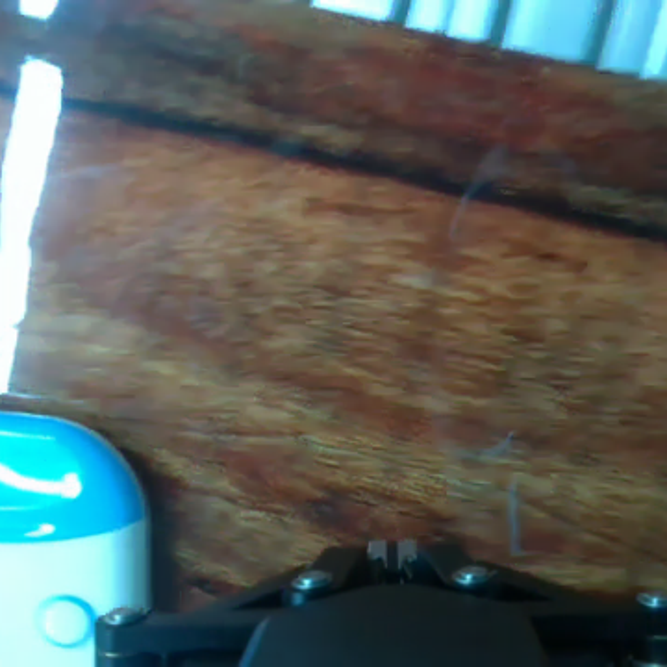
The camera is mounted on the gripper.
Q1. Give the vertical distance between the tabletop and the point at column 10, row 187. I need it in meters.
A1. 0.000 meters

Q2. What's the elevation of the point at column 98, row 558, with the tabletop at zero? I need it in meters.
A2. 0.031 meters

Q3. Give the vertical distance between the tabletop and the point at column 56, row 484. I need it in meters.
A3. 0.028 meters

